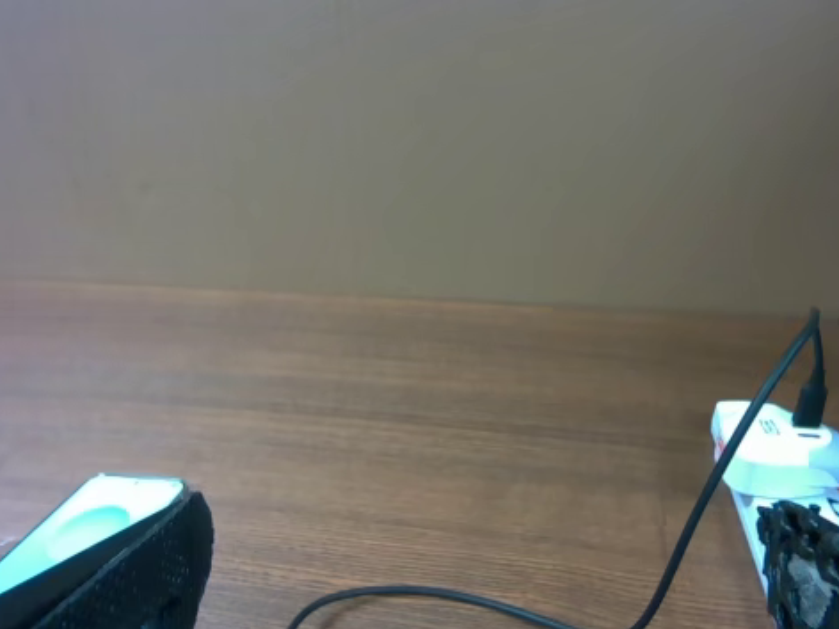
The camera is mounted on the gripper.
In this image, the phone at (118, 503) sits on the gripper's left.
In the gripper's forward direction, the gap from the tips to the phone at (118, 503) measures 7.7 inches.
